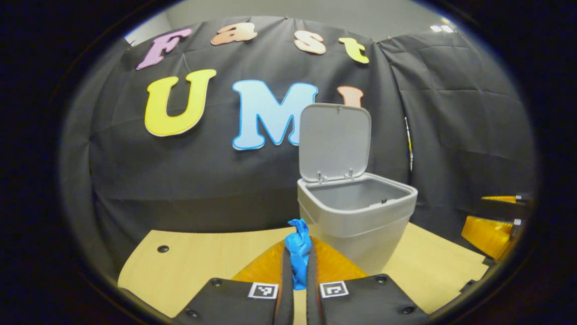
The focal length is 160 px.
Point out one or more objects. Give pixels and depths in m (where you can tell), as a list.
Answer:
- grey desktop bin (355, 212)
- light wooden table (193, 260): 0.365 m
- blue crumpled paper (298, 237): 0.123 m

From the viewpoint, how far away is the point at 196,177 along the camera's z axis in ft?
1.919

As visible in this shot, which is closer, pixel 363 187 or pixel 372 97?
pixel 363 187

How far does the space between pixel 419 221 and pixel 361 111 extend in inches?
35.75

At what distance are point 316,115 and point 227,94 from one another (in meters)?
0.466

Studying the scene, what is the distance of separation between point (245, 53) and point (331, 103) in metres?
0.538

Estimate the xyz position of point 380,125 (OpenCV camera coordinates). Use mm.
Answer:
(569, -267, 857)

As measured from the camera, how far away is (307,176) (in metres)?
0.386

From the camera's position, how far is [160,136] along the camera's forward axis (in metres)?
0.533

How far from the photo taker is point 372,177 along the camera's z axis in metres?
0.399

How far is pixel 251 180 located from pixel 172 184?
365 mm

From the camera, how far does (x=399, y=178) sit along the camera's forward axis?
34.04 inches

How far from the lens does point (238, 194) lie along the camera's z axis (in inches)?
24.90

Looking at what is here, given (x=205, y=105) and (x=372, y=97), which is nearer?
(x=205, y=105)

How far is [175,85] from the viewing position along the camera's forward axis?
1.752ft

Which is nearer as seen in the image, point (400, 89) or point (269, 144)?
point (269, 144)

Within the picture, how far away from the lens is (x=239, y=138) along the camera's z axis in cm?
63.1

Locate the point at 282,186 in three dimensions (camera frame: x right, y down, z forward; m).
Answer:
(-0.027, 0.118, 0.676)
